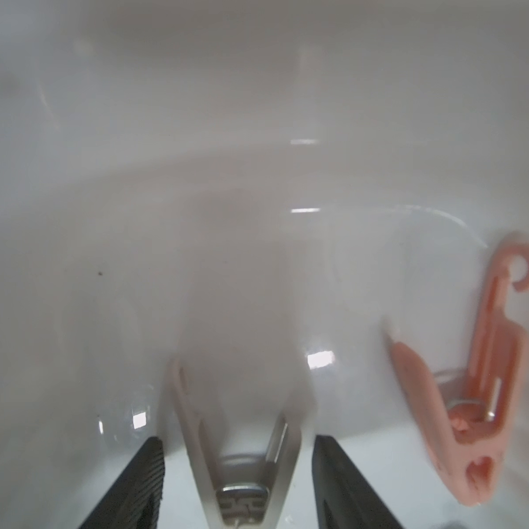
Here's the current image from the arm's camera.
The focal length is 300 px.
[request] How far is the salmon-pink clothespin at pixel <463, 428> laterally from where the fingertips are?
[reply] right by 7.2 centimetres
